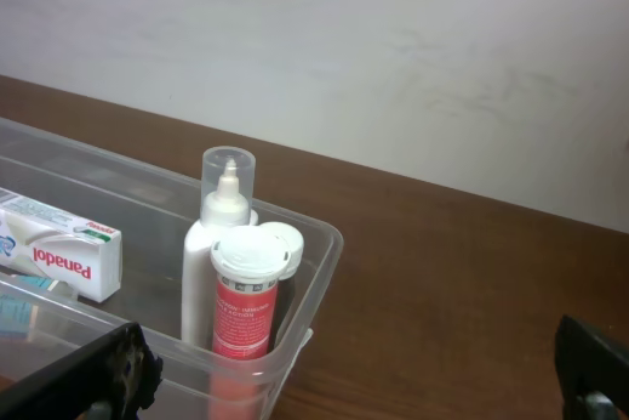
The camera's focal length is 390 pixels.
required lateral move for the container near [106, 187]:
left
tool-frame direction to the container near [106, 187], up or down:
down
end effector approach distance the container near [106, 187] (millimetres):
196
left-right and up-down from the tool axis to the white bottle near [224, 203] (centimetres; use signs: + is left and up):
[6.6, -2.6]
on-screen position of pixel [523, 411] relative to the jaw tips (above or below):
below
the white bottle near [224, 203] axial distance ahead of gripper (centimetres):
13.7
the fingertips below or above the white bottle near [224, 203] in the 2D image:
below
